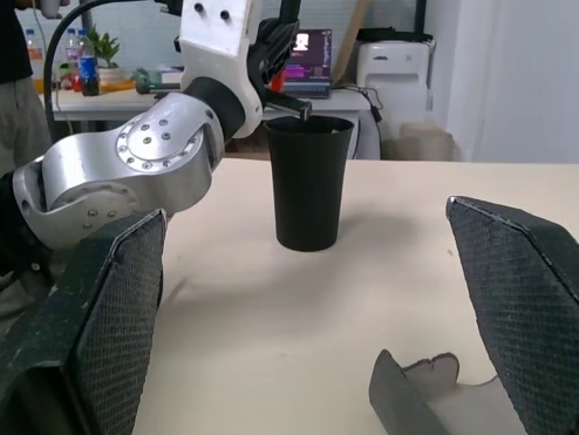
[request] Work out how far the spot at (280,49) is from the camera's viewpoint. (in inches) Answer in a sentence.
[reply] Relative to the camera, the spot at (280,49) sits at a depth of 14.2 in.
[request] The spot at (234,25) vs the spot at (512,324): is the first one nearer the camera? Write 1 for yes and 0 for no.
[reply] 0
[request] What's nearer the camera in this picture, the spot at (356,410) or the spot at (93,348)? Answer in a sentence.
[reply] For the spot at (356,410) versus the spot at (93,348), closer to the camera is the spot at (93,348).
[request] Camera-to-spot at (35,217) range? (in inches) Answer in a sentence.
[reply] Seen from the camera, the spot at (35,217) lies at a depth of 10.2 in.
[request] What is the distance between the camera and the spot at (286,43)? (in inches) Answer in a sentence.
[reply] The z-distance from the camera to the spot at (286,43) is 14.5 in.
